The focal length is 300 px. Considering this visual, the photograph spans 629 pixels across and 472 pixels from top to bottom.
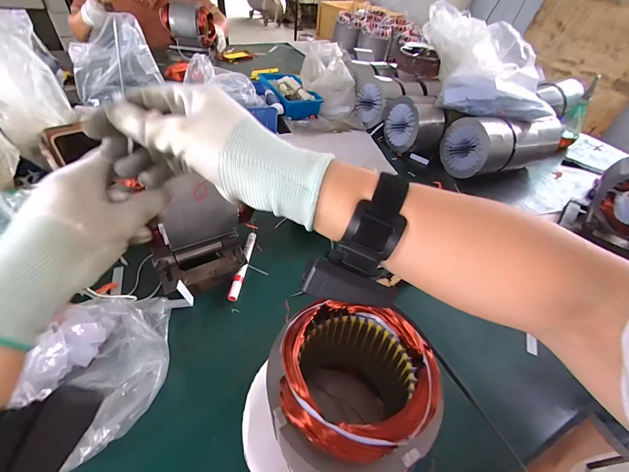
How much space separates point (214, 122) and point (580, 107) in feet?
4.642

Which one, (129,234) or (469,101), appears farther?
(469,101)

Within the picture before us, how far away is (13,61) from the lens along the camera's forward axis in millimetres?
510

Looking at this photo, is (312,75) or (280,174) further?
(312,75)

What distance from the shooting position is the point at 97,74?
33.24 inches

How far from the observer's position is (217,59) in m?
1.341

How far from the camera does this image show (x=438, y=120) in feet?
2.886

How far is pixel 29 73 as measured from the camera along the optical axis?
20.66 inches

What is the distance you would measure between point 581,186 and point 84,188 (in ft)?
4.083

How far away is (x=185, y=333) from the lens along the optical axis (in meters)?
0.453

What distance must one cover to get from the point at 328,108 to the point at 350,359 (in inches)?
35.40

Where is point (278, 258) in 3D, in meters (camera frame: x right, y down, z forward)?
(-0.064, 0.040, 0.534)

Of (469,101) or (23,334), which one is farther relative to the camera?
(469,101)

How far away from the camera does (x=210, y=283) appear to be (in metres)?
0.494

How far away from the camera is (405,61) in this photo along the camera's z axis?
1.059 m

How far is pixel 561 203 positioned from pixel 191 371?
3.268ft

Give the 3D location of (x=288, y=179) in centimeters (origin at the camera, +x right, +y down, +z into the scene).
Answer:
(-1.7, -3.8, 20.2)

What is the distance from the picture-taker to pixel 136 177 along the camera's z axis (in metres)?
0.242

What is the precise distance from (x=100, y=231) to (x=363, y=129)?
0.937 meters

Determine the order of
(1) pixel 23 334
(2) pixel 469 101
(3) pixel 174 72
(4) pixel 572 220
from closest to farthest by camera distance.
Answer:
(1) pixel 23 334, (4) pixel 572 220, (2) pixel 469 101, (3) pixel 174 72

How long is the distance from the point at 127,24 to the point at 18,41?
0.356 metres

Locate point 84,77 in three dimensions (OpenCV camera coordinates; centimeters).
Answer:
(-64.0, -43.9, 83.8)

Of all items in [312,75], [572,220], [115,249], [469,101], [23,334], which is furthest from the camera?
[312,75]
